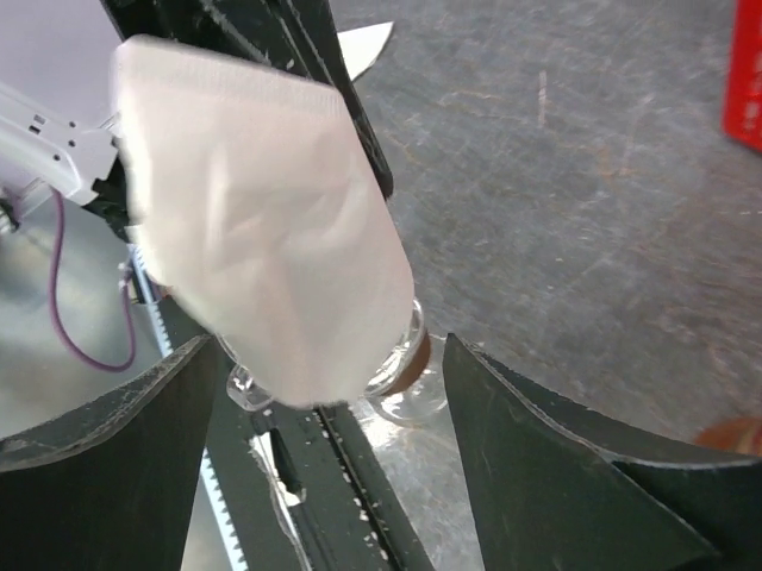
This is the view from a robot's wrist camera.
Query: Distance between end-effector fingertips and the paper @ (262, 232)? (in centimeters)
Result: 4.1 centimeters
